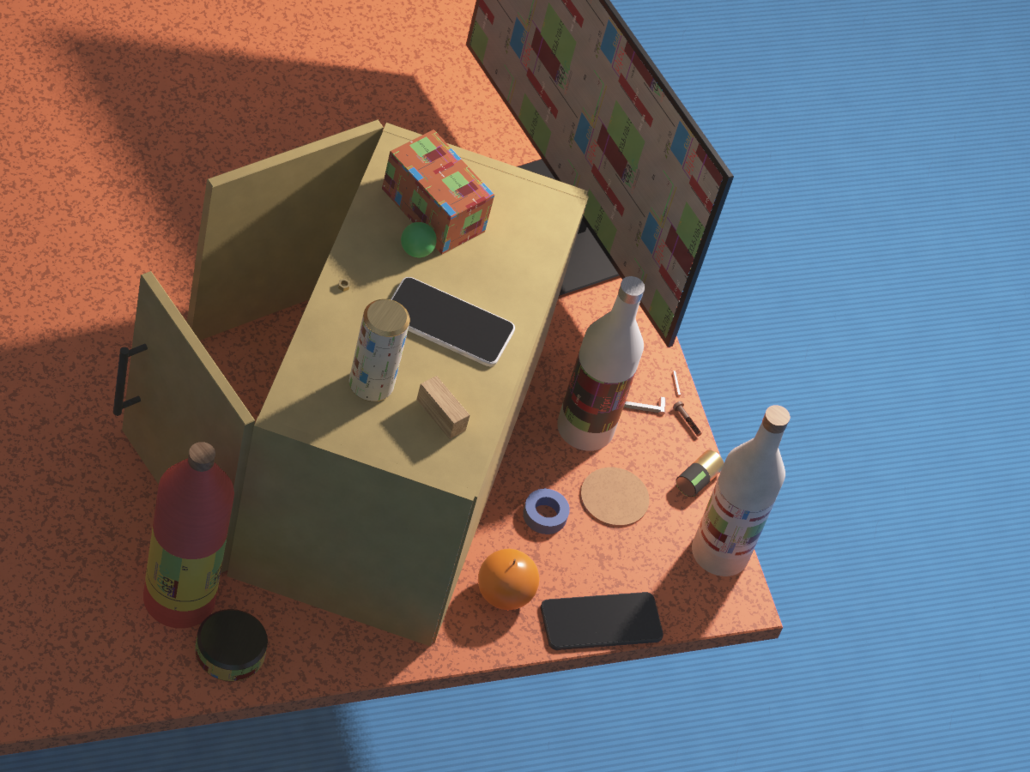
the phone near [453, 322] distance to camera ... 12 feet
